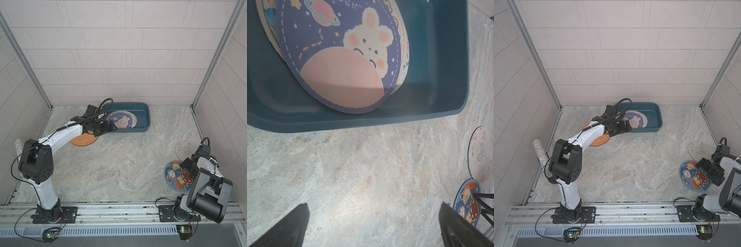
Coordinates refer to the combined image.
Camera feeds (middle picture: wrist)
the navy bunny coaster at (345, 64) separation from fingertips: 7 inches.
